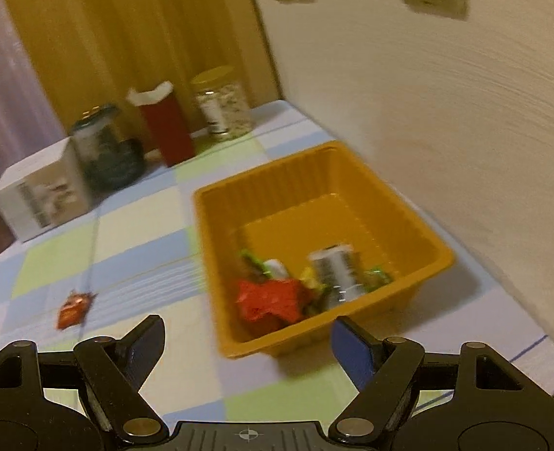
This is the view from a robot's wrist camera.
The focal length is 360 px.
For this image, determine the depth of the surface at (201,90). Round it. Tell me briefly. The camera sees the surface at (201,90) at a depth of 68 cm.
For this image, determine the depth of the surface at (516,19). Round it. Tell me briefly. The camera sees the surface at (516,19) at a depth of 19 cm.
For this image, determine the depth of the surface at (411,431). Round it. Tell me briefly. The camera sees the surface at (411,431) at a depth of 5 cm.
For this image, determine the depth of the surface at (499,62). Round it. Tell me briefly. The camera sees the surface at (499,62) at a depth of 23 cm.
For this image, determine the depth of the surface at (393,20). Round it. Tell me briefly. The camera sees the surface at (393,20) at a depth of 33 cm.
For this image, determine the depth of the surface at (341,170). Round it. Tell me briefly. The camera sees the surface at (341,170) at a depth of 48 cm.
